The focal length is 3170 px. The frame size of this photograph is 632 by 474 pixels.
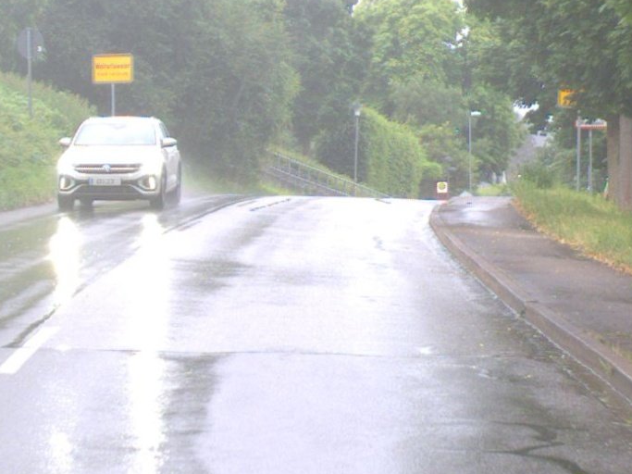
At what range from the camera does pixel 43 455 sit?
14597 millimetres

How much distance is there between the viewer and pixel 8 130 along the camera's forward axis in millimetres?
52711

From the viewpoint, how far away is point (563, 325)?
2453 cm

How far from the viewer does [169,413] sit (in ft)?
239

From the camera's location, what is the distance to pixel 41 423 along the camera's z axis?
16237mm

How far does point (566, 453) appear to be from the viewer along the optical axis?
50.3 ft

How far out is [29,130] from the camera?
187ft

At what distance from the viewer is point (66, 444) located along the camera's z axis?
1500 cm

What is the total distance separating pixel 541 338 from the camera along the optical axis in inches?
919
